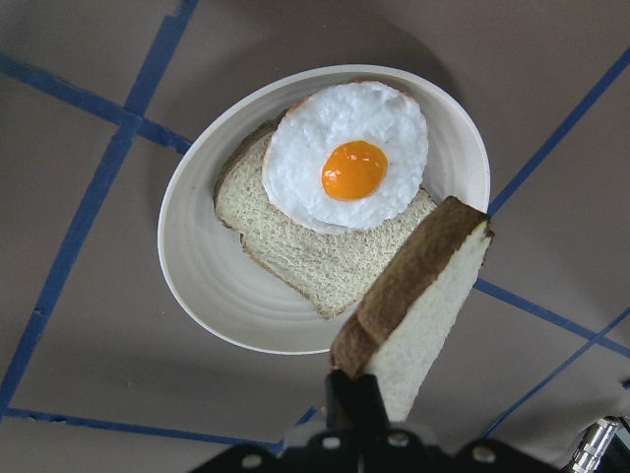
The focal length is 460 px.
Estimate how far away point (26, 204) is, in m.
0.24
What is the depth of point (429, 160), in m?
0.28
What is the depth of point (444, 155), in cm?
27.4
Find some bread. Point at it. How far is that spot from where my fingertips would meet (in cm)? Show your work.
Where the fingertips would meet: at (350, 401), depth ≈ 16.0 cm
Bread: at (392, 339), depth ≈ 15.3 cm
Forward = object depth − fingertip depth = 15.3 − 16.0 = -0.7 cm
Right of the fingertips ≈ 1.3 cm
Down from the fingertips ≈ -2.3 cm
Straight-line distance = √(forward² + right² + down²) = √((-0.7)² + 1.3² + (-2.3)²) = 2.7 cm
